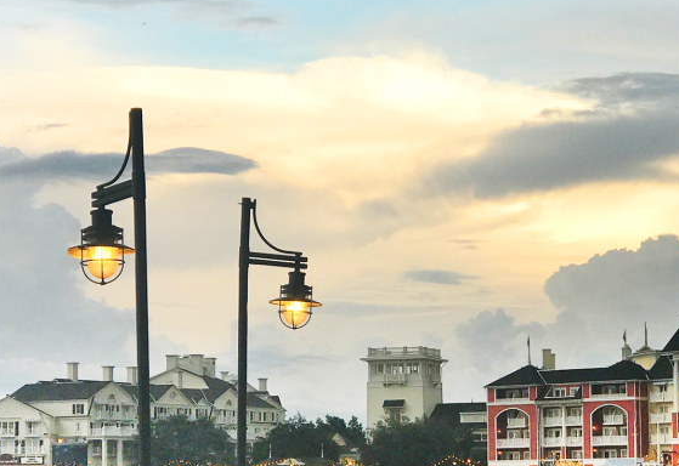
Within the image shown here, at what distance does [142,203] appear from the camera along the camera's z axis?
625 inches

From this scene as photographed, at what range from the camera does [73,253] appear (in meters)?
16.0

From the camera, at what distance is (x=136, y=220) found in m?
15.9

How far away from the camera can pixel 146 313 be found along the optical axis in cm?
1600
